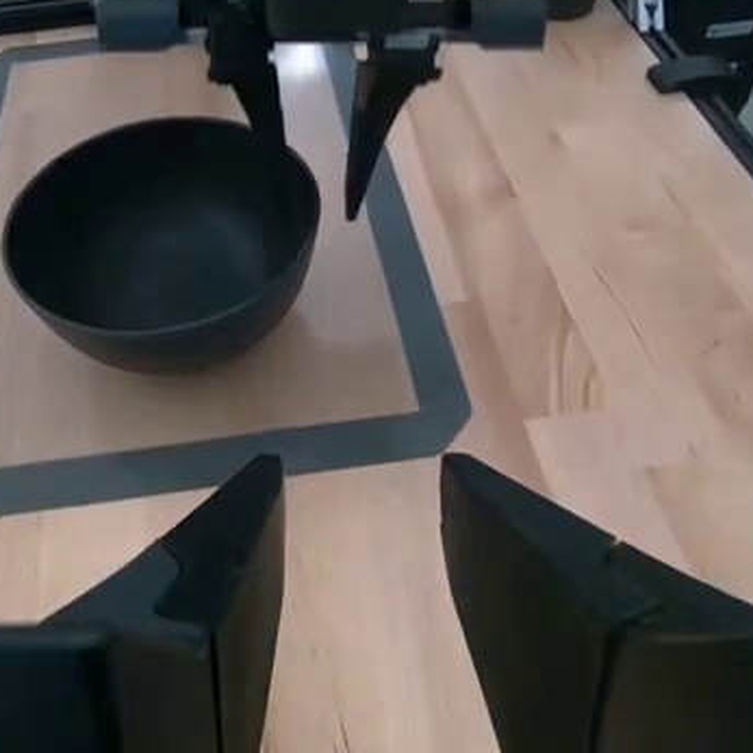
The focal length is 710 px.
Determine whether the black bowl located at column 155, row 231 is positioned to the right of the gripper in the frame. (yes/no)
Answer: No.
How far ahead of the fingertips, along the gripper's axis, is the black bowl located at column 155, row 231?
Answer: 0.285 metres ahead.
